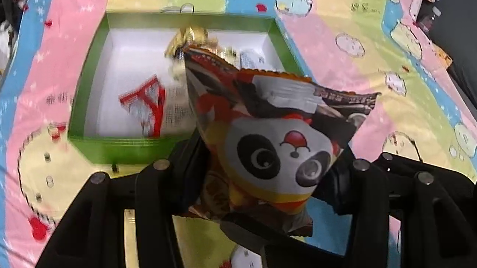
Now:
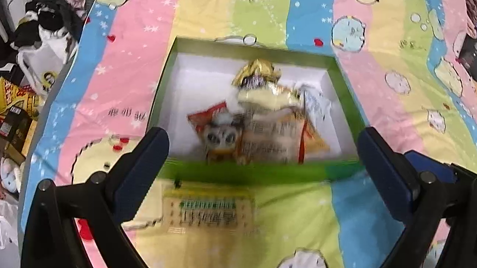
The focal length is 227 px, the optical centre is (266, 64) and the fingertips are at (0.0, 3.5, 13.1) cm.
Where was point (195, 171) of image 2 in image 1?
[130, 153]
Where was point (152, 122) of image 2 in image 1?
[78, 103]
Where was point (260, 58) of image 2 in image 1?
[193, 25]
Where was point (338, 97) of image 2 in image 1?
[280, 61]
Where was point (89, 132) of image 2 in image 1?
[30, 124]
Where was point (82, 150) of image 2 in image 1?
[24, 144]
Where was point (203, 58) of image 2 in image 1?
[136, 32]
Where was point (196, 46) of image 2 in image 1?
[128, 19]
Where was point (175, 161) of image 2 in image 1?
[109, 144]
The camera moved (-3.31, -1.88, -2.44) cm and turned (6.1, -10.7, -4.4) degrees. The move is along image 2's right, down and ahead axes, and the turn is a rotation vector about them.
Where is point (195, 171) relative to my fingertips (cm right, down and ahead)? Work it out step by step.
Match in image 1: (130, 153)
Lens distortion: too large to triangulate
Estimated depth ~ 21.3 cm
Right of the camera ~ -7.5 cm
Down from the camera ~ 11.3 cm
Offset = (right, down, depth) - fingertips = (-7.5, 11.3, 21.3) - (0.0, 3.5, 13.1) = (-7.5, 7.8, 8.2) cm
Would the fingertips close on that exact spot? no
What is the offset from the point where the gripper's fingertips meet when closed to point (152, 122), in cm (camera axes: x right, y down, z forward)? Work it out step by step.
Match in image 1: (78, 103)
Lens distortion: too large to triangulate
Estimated depth ~ 22.4 cm
Right of the camera ~ -12.7 cm
Down from the camera ~ 6.4 cm
Offset = (right, down, depth) - fingertips = (-12.7, 6.4, 22.4) - (0.0, 3.5, 13.1) = (-12.7, 2.9, 9.3) cm
Would the fingertips close on that exact spot? no
